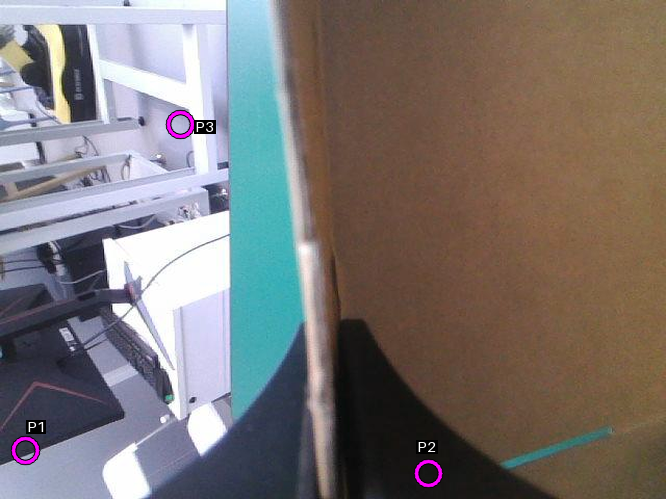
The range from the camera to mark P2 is 6 cm.
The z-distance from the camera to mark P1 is 114 cm.
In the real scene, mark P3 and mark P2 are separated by 222 cm, point to point.
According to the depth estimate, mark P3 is 215 cm from the camera.
